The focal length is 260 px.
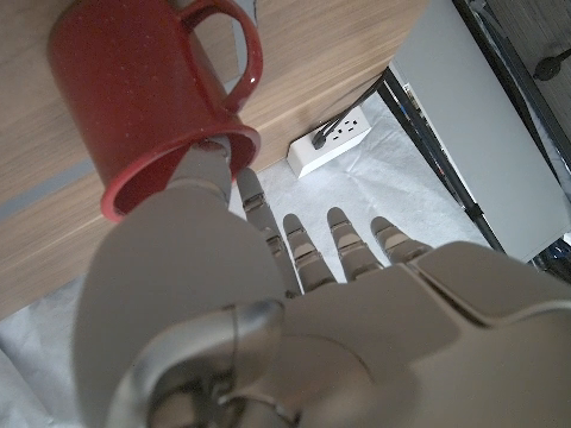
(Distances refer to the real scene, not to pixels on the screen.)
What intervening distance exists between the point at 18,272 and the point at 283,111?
1.226 ft

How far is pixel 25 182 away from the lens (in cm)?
19.8

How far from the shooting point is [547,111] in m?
1.337

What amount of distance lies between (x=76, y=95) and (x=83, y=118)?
10mm

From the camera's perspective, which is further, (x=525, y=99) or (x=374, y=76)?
(x=525, y=99)

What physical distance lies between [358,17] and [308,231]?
0.310 metres

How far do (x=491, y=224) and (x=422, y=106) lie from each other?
638 millimetres

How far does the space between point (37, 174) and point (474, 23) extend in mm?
1819

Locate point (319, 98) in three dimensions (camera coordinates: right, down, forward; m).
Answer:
(0.045, -0.140, 0.356)

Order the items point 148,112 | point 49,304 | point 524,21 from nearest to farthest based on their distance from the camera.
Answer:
point 148,112, point 49,304, point 524,21

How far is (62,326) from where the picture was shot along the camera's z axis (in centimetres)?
45.1

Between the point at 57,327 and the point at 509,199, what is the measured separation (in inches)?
70.66

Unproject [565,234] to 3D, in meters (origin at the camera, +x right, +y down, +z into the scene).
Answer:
(1.471, 0.104, 1.392)

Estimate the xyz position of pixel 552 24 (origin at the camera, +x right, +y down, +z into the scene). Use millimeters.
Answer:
(1124, -731, 1155)

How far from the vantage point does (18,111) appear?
14.9 cm

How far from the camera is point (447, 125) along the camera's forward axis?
135.9cm

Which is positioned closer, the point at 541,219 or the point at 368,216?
the point at 368,216

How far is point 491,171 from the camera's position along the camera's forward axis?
1.354m

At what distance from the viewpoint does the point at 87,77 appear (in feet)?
0.391

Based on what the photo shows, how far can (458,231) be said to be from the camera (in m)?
0.520

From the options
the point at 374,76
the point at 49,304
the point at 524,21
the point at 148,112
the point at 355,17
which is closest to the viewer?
the point at 148,112

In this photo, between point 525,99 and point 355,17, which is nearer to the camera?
point 355,17

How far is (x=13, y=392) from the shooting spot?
16.77 inches
